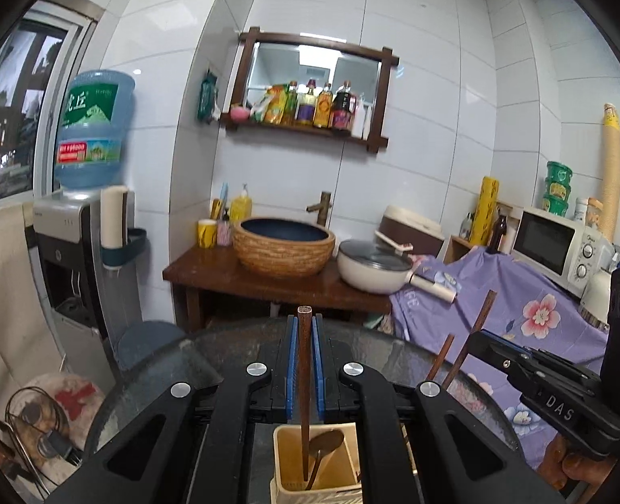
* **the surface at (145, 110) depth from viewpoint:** 61.1 cm
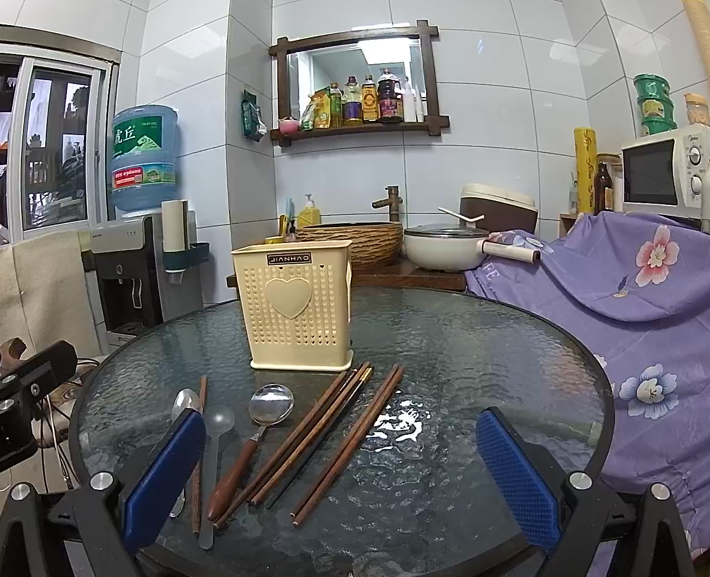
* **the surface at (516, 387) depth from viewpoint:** 34.7 cm
